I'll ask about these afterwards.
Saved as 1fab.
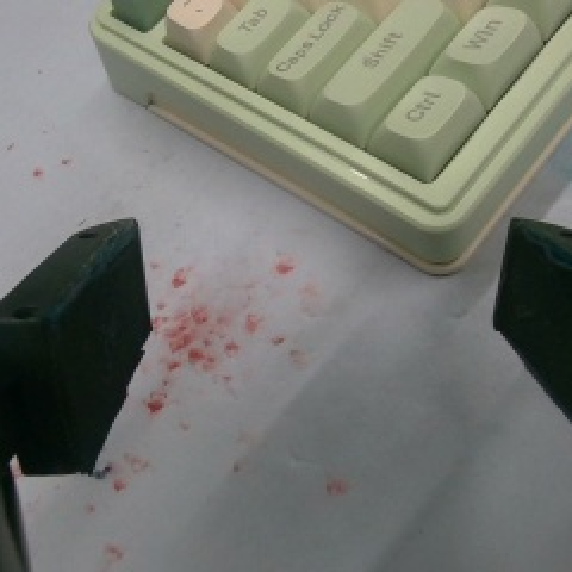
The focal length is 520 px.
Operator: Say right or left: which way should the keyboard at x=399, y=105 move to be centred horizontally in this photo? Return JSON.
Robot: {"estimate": "left"}
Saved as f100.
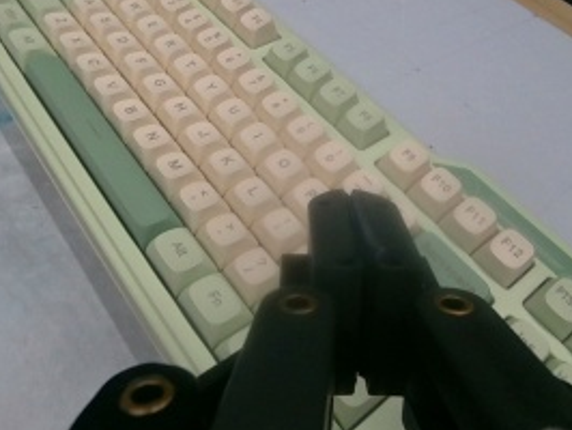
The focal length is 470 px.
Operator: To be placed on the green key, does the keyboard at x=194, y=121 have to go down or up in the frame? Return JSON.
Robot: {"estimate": "down"}
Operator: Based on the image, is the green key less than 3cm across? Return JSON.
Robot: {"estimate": true}
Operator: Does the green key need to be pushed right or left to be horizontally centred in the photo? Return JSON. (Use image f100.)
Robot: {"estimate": "right"}
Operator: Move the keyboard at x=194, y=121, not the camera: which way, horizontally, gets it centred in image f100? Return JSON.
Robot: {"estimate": "right"}
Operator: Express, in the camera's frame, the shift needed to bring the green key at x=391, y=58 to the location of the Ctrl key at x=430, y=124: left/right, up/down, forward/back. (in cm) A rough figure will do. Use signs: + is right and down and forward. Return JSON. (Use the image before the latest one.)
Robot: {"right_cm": 1, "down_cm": 2, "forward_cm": -1}
